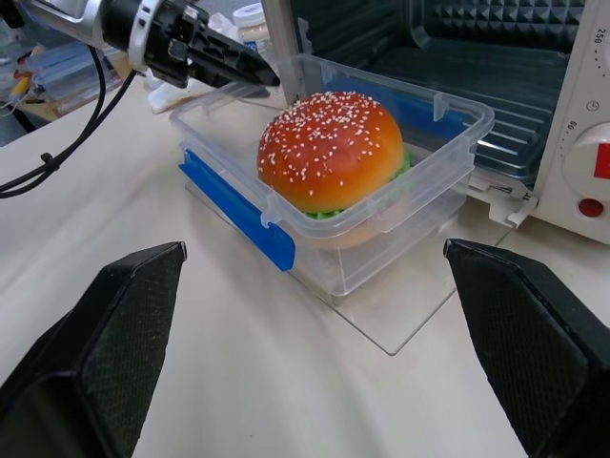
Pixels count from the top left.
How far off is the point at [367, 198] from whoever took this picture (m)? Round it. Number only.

0.18

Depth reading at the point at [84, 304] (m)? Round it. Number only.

0.07

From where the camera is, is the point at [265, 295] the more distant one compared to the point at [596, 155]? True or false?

true

